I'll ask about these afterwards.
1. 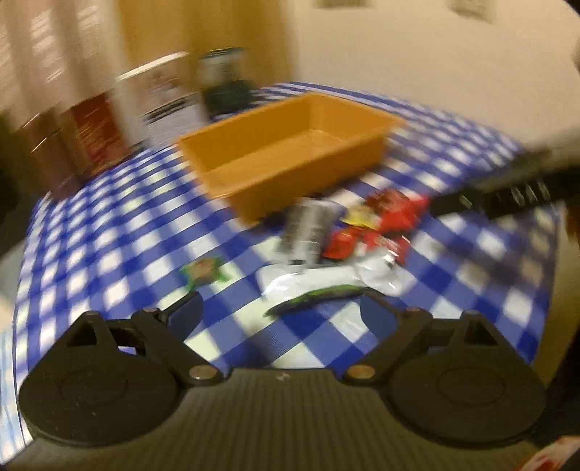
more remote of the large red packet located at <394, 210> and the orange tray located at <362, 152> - the orange tray
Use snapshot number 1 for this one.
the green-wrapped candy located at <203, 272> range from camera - 9.3 inches
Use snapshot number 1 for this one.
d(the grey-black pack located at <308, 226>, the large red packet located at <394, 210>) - 3.4 inches
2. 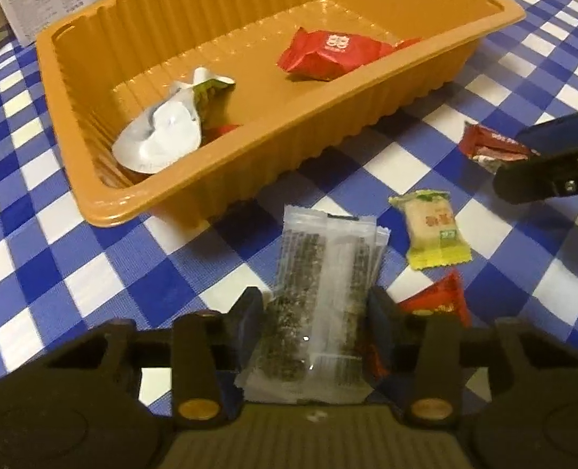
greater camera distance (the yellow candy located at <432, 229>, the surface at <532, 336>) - the yellow candy located at <432, 229>
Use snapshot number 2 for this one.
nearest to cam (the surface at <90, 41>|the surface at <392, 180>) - the surface at <392, 180>
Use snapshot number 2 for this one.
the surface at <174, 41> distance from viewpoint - 10.9 inches
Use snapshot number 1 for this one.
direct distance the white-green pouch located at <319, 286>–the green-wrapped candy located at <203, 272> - 4.2 inches
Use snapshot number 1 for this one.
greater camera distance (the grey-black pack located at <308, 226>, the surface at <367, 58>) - the surface at <367, 58>
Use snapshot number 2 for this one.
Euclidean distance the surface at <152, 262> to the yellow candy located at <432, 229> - 5.3 inches
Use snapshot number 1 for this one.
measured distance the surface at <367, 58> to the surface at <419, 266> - 23.4 inches
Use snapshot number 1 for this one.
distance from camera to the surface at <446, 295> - 7.6 inches
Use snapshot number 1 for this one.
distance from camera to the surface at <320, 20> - 23.3 inches
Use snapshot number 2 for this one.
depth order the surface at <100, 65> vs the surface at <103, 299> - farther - the surface at <100, 65>
